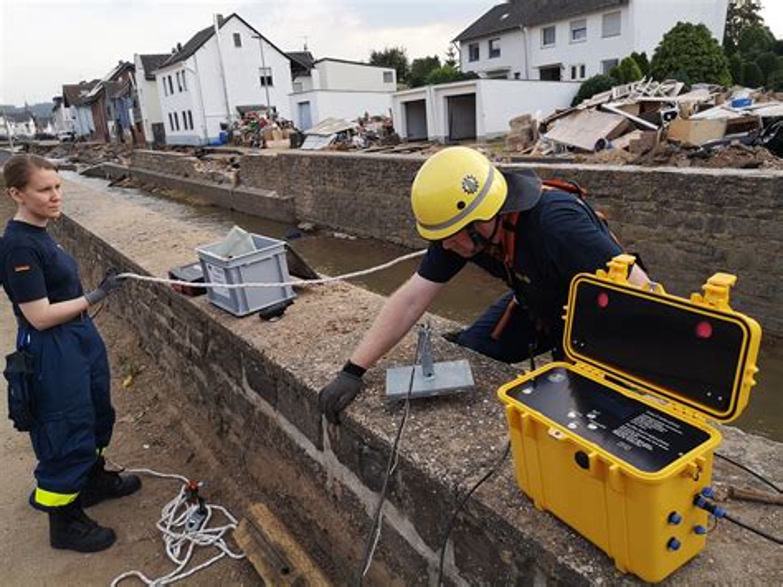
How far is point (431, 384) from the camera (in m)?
2.373
